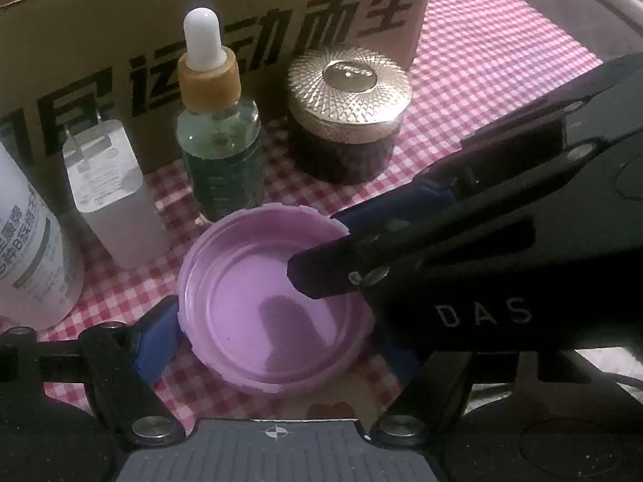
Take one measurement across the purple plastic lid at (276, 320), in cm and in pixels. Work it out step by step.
Actual size ≈ 6.9 cm
Edges: (243, 210), (298, 394)
Size in the image = √((298 − 243)² + (394 − 210)²) = 192 px
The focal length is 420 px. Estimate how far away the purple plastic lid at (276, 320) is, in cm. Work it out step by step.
Distance from the camera = focal length × actual size / size in the image = 420 × 6.9 / 192 = 15.1 cm
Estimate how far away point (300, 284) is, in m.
0.138
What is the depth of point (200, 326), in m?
0.143
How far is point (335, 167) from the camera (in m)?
0.189
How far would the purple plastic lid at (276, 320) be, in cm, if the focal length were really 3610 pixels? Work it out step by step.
Distance from the camera = focal length × actual size / size in the image = 3610 × 6.9 / 192 = 129.7 cm
